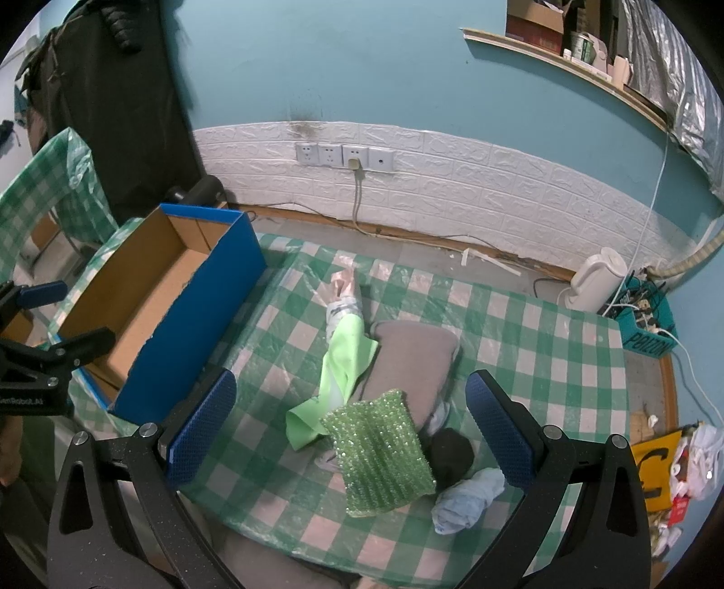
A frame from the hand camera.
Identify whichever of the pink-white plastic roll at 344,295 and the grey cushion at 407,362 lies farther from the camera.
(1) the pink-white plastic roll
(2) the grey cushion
(1) the pink-white plastic roll
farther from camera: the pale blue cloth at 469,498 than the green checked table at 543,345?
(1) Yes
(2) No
(2) No
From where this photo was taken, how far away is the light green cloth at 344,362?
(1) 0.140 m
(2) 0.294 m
(2) 0.294 m
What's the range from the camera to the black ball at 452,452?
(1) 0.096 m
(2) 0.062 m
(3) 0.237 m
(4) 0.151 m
(3) 0.237 m
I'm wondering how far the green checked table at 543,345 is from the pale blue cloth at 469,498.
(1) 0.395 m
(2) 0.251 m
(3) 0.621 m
(2) 0.251 m
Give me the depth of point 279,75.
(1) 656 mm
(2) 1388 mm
(1) 656 mm
